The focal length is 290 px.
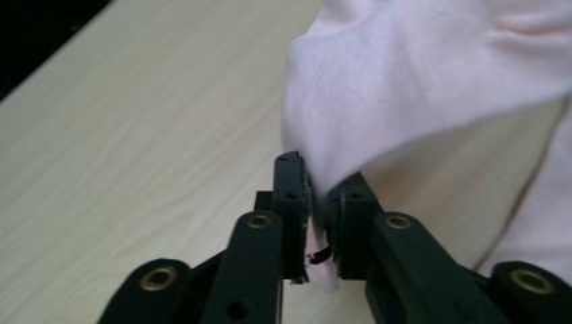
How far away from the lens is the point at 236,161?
0.647ft

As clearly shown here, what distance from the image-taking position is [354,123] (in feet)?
0.348

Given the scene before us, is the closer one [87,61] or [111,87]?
[111,87]

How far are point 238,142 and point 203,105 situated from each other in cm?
5.2

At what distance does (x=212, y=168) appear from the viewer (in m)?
0.202

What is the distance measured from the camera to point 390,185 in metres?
0.156

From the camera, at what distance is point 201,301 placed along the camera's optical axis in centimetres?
6.4

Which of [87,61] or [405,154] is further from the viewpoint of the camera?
[87,61]

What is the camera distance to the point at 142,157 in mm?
231

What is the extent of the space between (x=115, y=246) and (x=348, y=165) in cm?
18.5

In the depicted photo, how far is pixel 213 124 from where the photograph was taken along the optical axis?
21.8 centimetres

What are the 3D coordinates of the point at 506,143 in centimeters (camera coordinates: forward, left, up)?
(14.4, -10.9, 0.9)

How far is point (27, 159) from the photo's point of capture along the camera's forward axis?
0.949 feet

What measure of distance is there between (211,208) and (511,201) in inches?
6.39

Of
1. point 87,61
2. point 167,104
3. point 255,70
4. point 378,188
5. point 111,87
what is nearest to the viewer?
point 378,188

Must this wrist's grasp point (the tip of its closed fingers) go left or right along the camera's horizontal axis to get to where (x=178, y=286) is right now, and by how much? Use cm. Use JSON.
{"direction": "left", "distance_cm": 3.0}

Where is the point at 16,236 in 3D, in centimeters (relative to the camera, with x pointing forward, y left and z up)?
(24.7, 22.9, -6.3)

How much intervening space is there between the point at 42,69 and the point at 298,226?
436 mm

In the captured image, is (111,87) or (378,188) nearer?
(378,188)

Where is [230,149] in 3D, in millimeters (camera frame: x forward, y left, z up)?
(203, 39, 9)

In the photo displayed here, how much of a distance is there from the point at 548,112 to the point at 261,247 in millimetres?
162

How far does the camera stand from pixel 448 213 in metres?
0.140

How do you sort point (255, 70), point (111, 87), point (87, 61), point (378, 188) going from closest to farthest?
point (378, 188), point (255, 70), point (111, 87), point (87, 61)

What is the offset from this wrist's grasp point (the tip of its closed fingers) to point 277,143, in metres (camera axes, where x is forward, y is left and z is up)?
(0.077, 0.015, 0.019)

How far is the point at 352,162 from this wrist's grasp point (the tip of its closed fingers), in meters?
0.019

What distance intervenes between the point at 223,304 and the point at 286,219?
0.034 metres

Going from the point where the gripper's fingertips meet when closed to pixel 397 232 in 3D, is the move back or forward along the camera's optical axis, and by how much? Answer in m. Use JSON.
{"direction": "back", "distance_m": 0.044}
